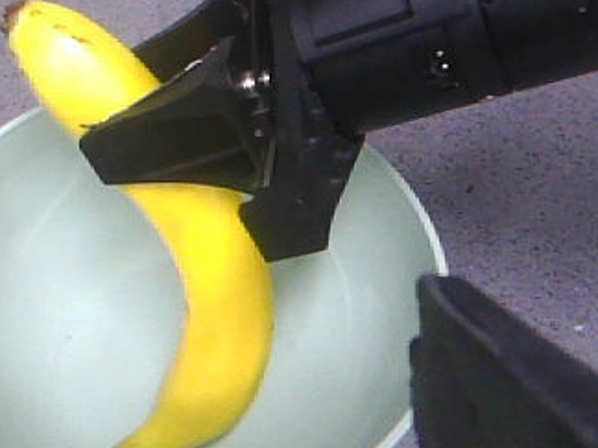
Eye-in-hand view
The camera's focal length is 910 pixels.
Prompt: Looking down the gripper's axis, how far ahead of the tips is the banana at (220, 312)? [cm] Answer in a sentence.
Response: The remaining forward travel before the fingers are even with the banana at (220, 312) is 17.4 centimeters.

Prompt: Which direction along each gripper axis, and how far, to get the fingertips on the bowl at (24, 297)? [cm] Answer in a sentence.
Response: In the gripper's own frame, the offset from the fingertips to the bowl at (24, 297) is 6.5 centimeters left, 12.5 centimeters down and 23.1 centimeters forward.

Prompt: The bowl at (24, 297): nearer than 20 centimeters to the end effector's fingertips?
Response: no

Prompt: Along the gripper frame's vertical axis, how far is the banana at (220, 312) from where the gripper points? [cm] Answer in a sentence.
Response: The up/down move of the end effector in its own frame that lines it up with the banana at (220, 312) is 9.7 centimeters down.

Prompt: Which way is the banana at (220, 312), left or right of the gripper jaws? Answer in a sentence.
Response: The lateral correction needed for the banana at (220, 312) is to the right.

